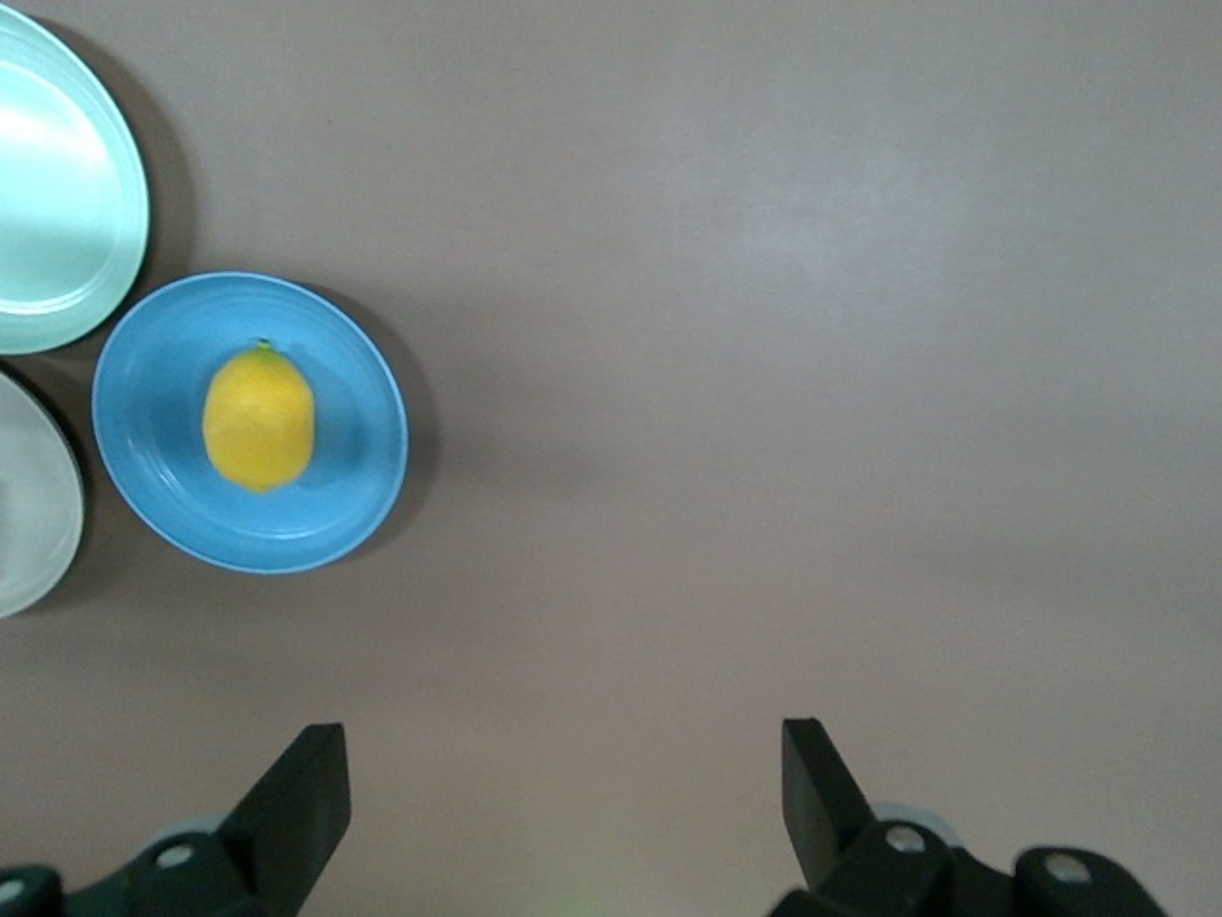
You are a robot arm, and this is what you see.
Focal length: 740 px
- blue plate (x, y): [354, 490]
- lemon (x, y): [260, 415]
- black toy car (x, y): not in the image
